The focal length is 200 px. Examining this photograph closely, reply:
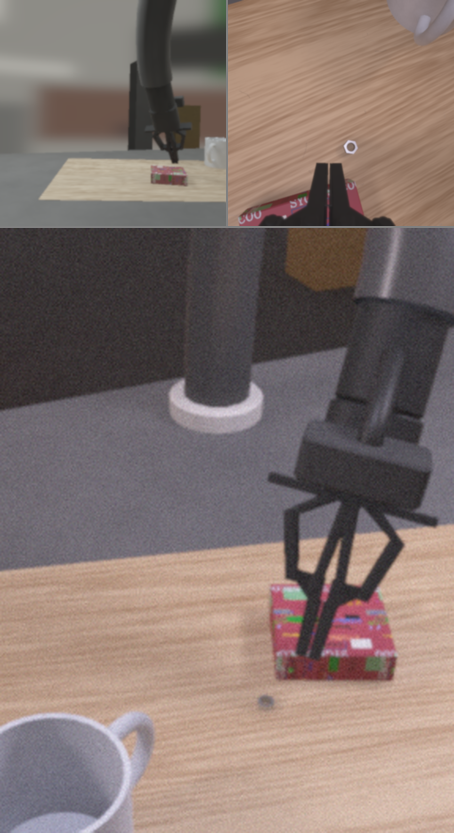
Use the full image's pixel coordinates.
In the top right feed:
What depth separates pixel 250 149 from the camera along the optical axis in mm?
150

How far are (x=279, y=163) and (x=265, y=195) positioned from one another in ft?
0.079

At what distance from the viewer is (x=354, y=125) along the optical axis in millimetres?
169

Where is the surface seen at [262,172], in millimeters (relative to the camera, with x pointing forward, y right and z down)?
(148, -58, 44)

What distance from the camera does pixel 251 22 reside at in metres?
0.171

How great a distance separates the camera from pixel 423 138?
17.8 centimetres

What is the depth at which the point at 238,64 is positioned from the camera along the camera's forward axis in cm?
16.1

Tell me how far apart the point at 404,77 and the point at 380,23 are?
56 millimetres

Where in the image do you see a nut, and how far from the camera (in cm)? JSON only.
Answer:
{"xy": [354, 145], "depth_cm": 16.1}

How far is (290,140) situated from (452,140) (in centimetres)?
13.8

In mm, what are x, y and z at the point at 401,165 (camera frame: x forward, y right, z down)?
(169, 49, 43)

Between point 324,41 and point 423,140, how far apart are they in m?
0.120

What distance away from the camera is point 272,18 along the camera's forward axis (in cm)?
17.5

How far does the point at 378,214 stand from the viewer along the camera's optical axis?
0.517 feet

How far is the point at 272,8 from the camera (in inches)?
6.96

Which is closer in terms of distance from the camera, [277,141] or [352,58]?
[277,141]

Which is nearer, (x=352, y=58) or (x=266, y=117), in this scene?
(x=266, y=117)
